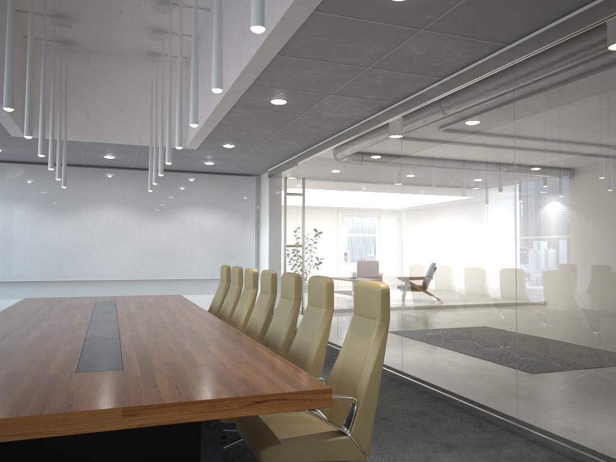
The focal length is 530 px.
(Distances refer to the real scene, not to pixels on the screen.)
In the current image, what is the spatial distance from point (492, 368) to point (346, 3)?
3.51m

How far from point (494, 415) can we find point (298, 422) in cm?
232

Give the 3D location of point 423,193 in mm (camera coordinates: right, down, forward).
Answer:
(1353, -439, 6231)

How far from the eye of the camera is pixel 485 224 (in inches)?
204

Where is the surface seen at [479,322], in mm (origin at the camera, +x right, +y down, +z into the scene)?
(1687, 898, 5257)

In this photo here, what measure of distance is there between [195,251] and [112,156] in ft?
9.86

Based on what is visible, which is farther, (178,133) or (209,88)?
(209,88)

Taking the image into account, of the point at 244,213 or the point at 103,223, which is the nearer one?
the point at 103,223

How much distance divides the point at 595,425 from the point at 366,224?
417 cm

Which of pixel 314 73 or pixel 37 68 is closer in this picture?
pixel 314 73

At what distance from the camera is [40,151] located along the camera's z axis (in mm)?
5716

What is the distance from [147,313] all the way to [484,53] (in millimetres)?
4549

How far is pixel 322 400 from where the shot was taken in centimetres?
277

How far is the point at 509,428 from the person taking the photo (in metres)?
4.82

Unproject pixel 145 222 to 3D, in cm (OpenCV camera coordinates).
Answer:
(-370, -20, 1213)

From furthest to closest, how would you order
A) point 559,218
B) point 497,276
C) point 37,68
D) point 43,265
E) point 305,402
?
point 43,265
point 37,68
point 497,276
point 559,218
point 305,402

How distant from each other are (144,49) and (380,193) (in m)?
4.81

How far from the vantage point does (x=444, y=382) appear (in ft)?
19.0

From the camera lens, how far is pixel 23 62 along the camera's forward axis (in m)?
8.51

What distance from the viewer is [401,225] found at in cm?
669

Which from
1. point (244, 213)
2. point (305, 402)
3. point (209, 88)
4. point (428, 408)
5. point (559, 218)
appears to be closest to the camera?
point (305, 402)

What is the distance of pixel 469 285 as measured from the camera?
5.41m

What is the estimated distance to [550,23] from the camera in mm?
4395
